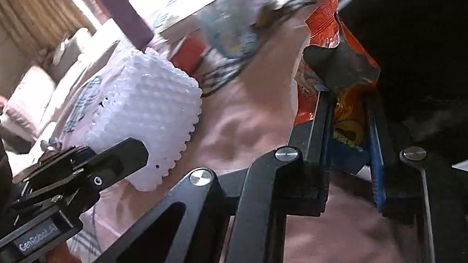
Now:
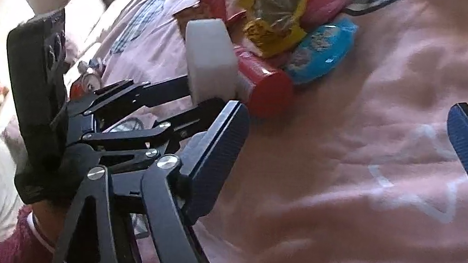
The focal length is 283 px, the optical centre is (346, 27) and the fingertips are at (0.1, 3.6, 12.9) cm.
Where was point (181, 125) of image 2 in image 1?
[90, 173]
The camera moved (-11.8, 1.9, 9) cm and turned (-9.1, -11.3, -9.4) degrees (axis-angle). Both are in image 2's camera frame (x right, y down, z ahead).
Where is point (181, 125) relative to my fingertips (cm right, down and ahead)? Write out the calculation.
Same point in image 1: (90, 173)
Lens distortion: too large to triangulate
Depth ~ 14.7 cm
Right of the camera ~ -10.3 cm
Down from the camera ~ 6.1 cm
From the fingertips = (right, down, depth) - fingertips = (-10.3, 6.1, 14.7) - (0.1, 3.6, 12.9) = (-10.4, 2.5, 1.8) cm
Is that point where the fingertips would close? no
